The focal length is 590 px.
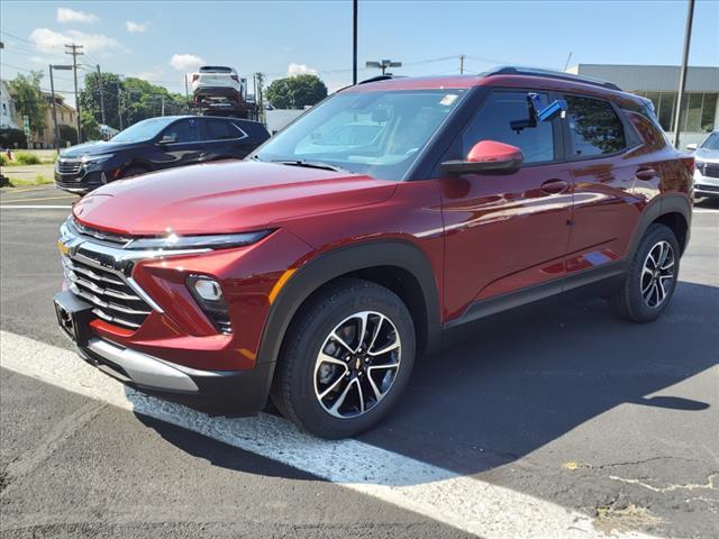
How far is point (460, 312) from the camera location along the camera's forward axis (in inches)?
130

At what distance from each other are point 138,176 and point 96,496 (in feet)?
5.86

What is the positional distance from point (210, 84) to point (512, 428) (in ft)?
72.4

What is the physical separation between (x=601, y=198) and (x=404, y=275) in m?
1.80

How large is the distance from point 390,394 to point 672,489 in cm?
136

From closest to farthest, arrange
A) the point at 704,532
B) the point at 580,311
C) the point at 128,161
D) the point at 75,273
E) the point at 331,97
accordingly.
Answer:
the point at 704,532
the point at 75,273
the point at 331,97
the point at 580,311
the point at 128,161

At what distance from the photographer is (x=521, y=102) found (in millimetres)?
3693

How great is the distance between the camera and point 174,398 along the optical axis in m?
2.56

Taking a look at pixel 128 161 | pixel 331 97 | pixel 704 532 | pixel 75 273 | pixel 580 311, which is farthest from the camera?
pixel 128 161

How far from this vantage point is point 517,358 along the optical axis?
13.5 feet

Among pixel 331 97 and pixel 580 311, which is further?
pixel 580 311

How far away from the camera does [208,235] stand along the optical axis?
8.09 ft

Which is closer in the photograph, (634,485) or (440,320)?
(634,485)

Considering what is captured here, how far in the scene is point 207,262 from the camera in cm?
242

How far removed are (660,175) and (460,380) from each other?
92.3 inches

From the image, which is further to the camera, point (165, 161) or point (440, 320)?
point (165, 161)

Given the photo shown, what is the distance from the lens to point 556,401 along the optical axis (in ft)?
11.4

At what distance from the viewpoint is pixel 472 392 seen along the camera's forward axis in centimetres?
358

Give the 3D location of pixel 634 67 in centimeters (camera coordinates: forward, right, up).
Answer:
(3334, 1546, 1135)

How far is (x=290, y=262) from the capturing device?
99.3 inches

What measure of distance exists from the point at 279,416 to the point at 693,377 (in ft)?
8.80

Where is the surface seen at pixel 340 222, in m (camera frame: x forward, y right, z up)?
(2.71, -0.08, 0.21)

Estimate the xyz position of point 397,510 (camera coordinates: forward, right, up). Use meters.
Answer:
(2.48, 0.16, -1.01)
